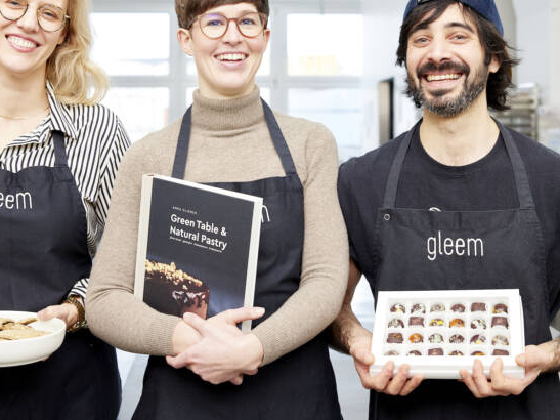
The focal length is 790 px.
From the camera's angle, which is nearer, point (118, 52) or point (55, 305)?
point (55, 305)

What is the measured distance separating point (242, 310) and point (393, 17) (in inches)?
294

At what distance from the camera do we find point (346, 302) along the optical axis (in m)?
1.62

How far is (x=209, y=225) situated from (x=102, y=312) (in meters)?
0.24

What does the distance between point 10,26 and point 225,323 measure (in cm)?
80

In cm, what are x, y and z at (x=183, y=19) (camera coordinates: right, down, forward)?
(-19, -37, 151)

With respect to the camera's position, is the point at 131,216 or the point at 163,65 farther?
the point at 163,65

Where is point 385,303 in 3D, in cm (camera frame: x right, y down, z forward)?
(19, 17, 144)

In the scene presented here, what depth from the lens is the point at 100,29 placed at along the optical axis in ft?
39.5

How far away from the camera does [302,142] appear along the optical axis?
1538 mm

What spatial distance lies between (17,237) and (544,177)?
1.06m

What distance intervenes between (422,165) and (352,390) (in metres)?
0.66

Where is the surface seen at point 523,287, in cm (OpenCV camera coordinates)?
(46, 14, 148)

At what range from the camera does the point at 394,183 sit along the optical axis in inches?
60.8

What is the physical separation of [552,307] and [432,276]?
0.27 meters

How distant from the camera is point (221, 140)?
1535 millimetres

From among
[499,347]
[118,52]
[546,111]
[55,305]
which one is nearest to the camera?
[499,347]

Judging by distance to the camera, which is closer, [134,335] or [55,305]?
[134,335]

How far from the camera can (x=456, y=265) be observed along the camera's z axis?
1503 mm

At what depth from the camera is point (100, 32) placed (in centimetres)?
1132

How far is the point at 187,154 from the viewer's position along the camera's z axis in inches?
59.7

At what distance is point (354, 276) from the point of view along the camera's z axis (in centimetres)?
167

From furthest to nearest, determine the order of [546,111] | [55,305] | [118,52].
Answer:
[118,52] → [546,111] → [55,305]
